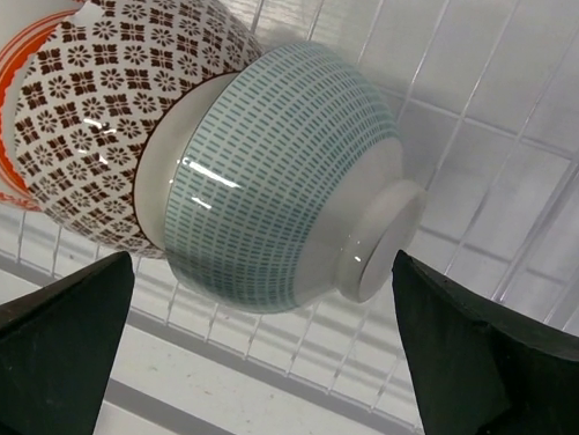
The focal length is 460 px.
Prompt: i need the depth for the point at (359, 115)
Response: That's 14.9cm.

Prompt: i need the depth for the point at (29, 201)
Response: That's 18.1cm.

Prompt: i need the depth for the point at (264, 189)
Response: That's 13.7cm.

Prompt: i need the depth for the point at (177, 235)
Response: That's 14.9cm.

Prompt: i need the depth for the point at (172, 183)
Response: That's 14.3cm.

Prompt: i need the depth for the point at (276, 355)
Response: That's 31.9cm.

